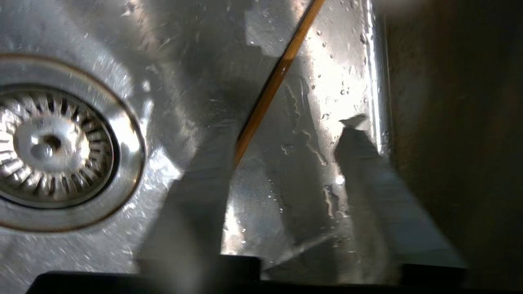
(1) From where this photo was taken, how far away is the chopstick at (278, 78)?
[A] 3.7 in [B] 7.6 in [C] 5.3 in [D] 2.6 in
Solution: B
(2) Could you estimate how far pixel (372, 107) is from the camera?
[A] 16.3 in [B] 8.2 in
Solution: B
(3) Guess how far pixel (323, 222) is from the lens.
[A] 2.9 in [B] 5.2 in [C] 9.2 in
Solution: C
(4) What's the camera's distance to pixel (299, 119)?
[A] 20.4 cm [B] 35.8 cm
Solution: A
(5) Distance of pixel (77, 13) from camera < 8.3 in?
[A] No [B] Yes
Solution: B
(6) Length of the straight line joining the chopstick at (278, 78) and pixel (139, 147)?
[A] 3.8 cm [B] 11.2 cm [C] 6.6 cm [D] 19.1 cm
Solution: B
